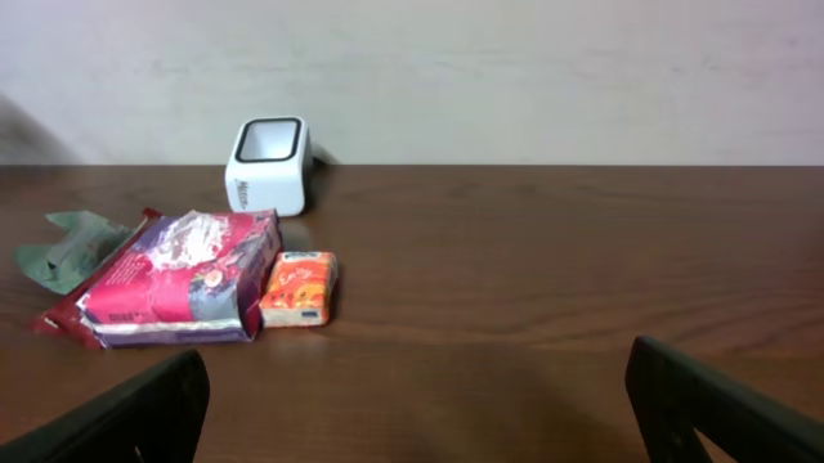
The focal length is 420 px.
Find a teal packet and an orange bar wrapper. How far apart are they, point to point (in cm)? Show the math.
Teal packet: at (58, 264), depth ≈ 35.9 cm
Orange bar wrapper: at (304, 274), depth ≈ 34.3 cm
Offset in the image plane ≈ 21.9 cm
Depth offset = 35.9 - 34.3 = 1.6 cm
Total distance = sqrt(offset in the image plane^2 + depth offset^2) = sqrt(21.9^2 + 1.6^2) = 22.0 cm
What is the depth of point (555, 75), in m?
0.530
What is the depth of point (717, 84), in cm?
52.1
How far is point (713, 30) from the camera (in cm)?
49.0
